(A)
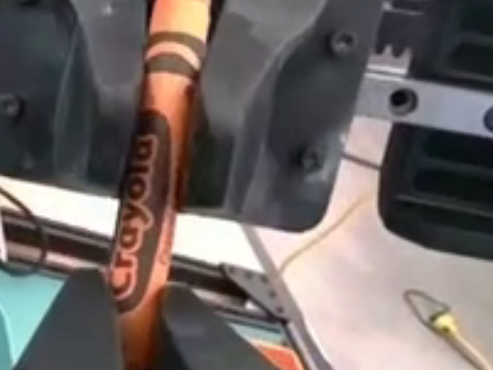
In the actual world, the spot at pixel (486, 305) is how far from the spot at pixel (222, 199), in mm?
3418 millimetres
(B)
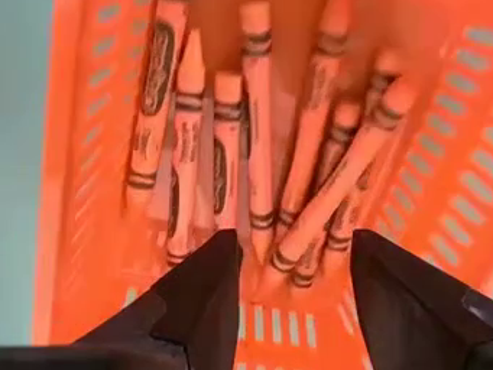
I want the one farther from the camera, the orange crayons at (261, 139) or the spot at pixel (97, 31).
the orange crayons at (261, 139)
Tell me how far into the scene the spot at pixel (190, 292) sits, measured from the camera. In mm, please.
75 millimetres
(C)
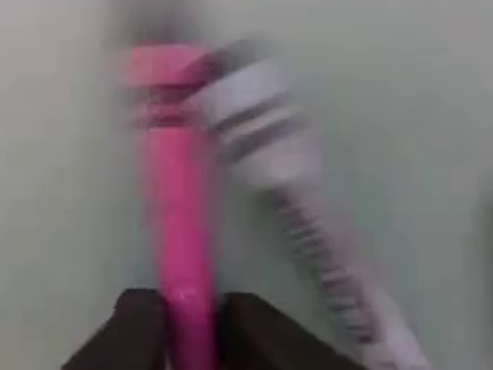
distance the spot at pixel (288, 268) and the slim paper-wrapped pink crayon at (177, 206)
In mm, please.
20 millimetres
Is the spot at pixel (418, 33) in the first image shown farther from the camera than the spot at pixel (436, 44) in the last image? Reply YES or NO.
YES
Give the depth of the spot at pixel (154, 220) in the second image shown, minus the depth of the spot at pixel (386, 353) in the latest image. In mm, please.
73 millimetres
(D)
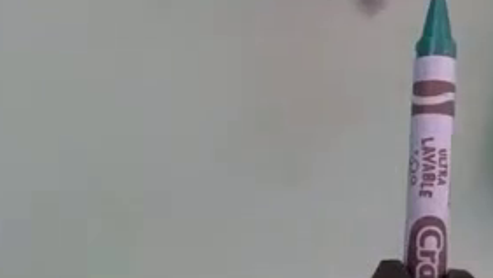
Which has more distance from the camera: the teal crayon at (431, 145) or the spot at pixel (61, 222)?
the spot at pixel (61, 222)
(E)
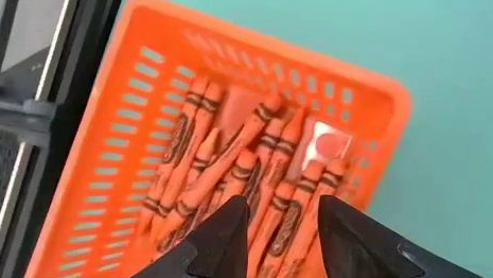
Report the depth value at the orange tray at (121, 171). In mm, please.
157 millimetres
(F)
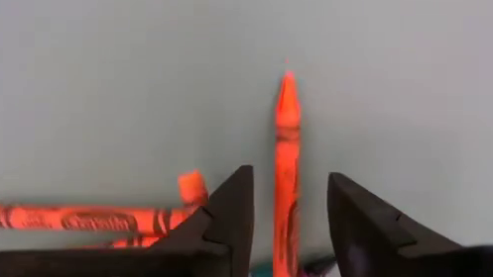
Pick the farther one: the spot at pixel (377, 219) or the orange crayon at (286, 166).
the orange crayon at (286, 166)
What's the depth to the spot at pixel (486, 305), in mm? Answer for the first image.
3399 millimetres
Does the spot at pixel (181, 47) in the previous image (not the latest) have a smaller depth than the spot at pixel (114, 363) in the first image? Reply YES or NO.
NO
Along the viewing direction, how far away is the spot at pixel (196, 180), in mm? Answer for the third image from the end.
273 millimetres
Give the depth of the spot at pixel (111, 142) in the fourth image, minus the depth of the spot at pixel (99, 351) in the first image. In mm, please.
184 millimetres
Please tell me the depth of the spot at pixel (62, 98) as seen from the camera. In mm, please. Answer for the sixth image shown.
117 millimetres
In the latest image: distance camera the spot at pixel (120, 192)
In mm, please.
123 millimetres
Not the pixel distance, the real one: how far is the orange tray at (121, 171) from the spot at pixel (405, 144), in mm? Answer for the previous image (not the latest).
129 millimetres
